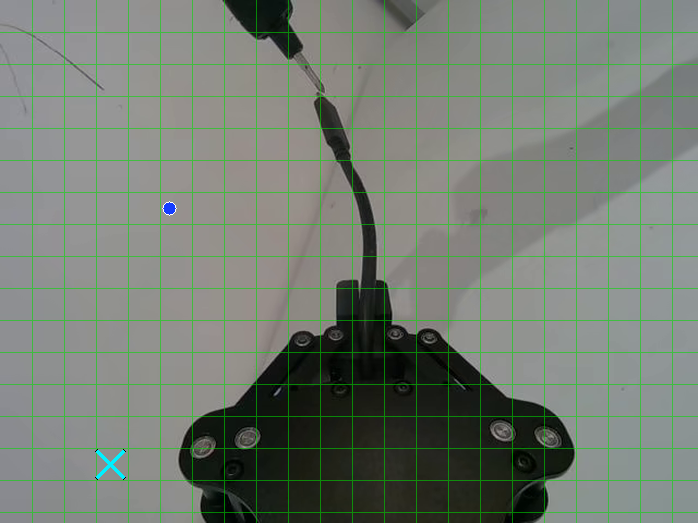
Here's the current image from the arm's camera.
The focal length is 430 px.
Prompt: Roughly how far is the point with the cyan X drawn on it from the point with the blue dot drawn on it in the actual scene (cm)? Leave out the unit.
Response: 30.3

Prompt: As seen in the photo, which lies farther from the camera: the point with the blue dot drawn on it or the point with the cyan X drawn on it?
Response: point with the blue dot drawn on it

